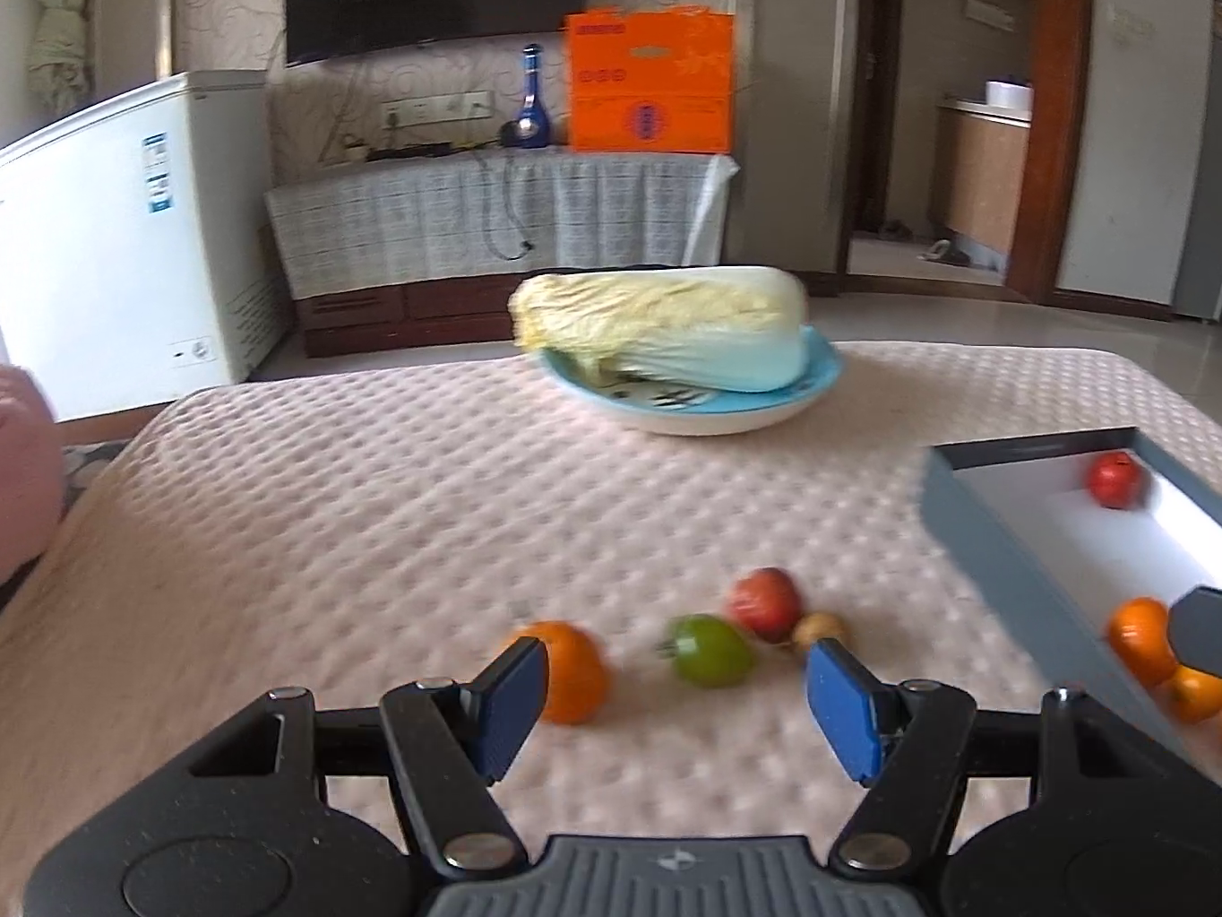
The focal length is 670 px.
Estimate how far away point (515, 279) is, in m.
1.617
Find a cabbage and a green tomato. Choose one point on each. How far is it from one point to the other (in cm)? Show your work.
Cabbage: pixel (723, 328), depth ≈ 40.6 cm
Green tomato: pixel (708, 647), depth ≈ 24.1 cm
Offset in the image plane ≈ 16.0 cm
Depth offset = 40.6 − 24.1 = 16.5 cm
Total distance = √(offset in the image plane² + depth offset²) = √(16.0² + 16.5²) = 23.0 cm
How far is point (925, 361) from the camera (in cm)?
53.1
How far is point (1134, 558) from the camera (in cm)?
30.9
